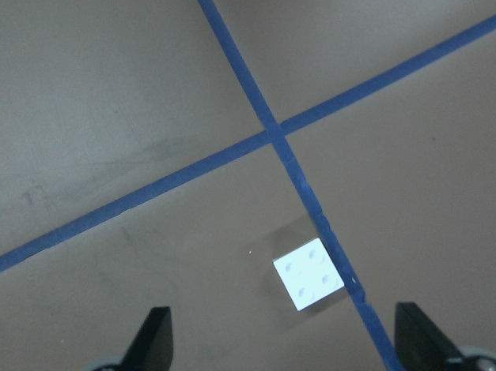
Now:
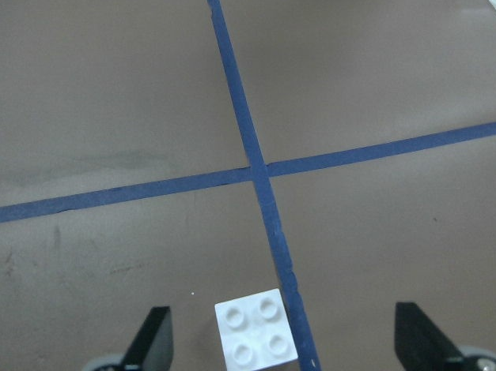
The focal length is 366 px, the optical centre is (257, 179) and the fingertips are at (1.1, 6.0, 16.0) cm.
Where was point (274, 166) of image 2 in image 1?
[287, 123]
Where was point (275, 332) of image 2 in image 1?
[324, 273]
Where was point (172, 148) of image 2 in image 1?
[191, 130]
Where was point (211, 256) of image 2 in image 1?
[256, 219]
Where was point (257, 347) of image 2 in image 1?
[314, 287]
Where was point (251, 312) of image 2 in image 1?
[303, 263]
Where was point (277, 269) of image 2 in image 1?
[311, 217]
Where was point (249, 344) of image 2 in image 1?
[307, 286]
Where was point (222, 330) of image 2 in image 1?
[285, 280]
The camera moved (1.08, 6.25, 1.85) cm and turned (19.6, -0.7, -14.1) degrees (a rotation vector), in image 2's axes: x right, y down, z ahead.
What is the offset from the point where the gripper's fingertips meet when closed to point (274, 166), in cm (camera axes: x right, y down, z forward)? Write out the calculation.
In image 1: (287, 123)
Lens distortion: small
Without the rotation = (287, 123) rotated by (-19.6, 0.7, 14.1) degrees = (289, 258)
Shift in y = 258 - 166 = 92 px
Pixels from centre = 258 - 179 = 79 px
Depth = (focal length × move down - pixels from centre × move ahead) / shift = (366 × 6.25 - 79 × 1.85) / 92 = (2287.5 - 146.15) / 92 = 2141.35 / 92 = 23.3 cm
Right of the camera = (x - centre x) × depth / focal length = (274 - 257) × 23.3 / 366 = 1.1 cm
Down from the camera = (y - centre y) × depth / focal length = (166 - 179) × 23.3 / 366 = -0.8 cm
From the fingertips = (right, down, depth) - fingertips = (1.1, -0.8, 23.3) - (1.1, 6.0, 16.0) = (0.0, -6.8, 7.3) cm
If I closed now, would that point be between the fingertips? no
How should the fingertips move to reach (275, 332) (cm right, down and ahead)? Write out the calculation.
In image 1: (324, 273)
Lens distortion: small
Without the rotation = (324, 273) rotated by (-19.6, 0.7, 14.1) degrees = (294, 443)
Shift in y = 443 - 332 = 111 px
Pixels from centre = 443 - 179 = 264 px
Depth = (focal length × move down - pixels from centre × move ahead) / shift = (366 × 6.25 - 264 × 1.85) / 111 = (2287.5 - 488.4) / 111 = 1799.1 / 111 = 16.2 cm
Right of the camera = (x - centre x) × depth / focal length = (275 - 257) × 16.2 / 366 = 0.8 cm
Down from the camera = (y - centre y) × depth / focal length = (332 - 179) × 16.2 / 366 = 6.8 cm
From the fingertips = (right, down, depth) - fingertips = (0.8, 6.8, 16.2) - (1.1, 6.0, 16.0) = (-0.3, 0.8, 0.2) cm
If I closed now, would that point be between the fingertips? yes
